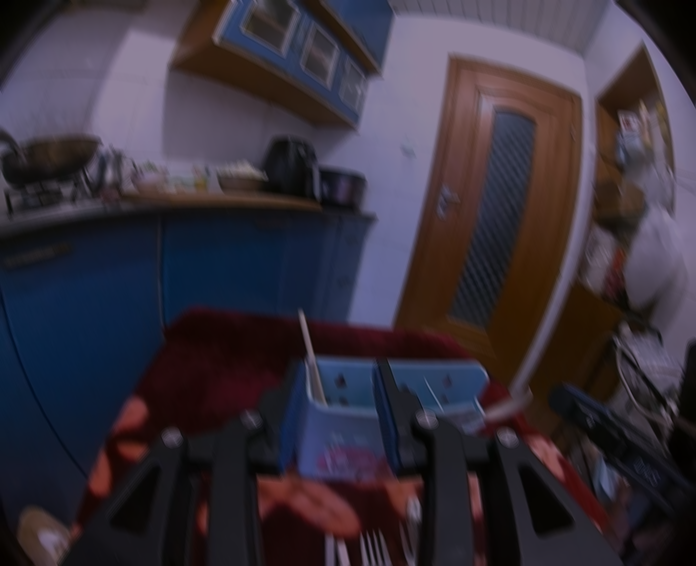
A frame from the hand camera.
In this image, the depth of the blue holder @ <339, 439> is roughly 19.4 cm.
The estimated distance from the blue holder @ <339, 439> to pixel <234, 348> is 25.5 cm.
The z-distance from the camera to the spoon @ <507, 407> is 21.8 cm.
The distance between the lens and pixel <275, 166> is 105.5 cm.
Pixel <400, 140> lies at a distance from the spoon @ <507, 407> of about 152.6 cm.
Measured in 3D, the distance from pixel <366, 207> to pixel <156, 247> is 127.3 cm.
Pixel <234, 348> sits 38.7 cm from the camera.
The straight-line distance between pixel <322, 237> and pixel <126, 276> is 80.3 cm.
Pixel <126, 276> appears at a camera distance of 41.0 cm.
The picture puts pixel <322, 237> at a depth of 110.2 cm.
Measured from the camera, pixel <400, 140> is 133.8 cm away.
